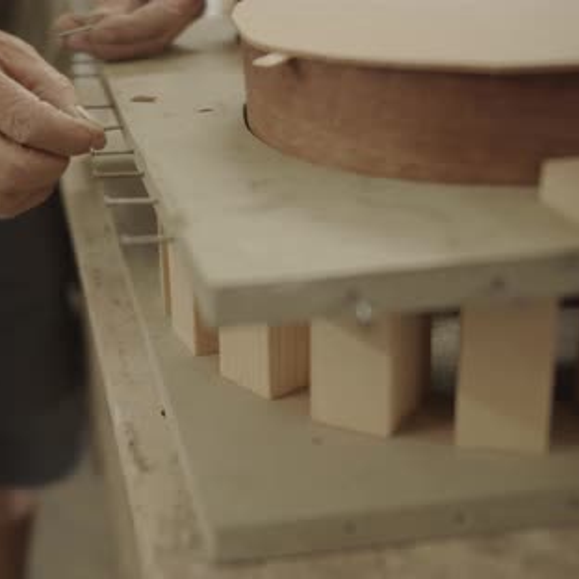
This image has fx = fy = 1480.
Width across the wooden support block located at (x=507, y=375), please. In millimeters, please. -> 54 millimeters
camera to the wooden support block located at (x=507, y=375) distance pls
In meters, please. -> 0.852 meters
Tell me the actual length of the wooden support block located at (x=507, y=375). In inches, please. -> 3.3 inches
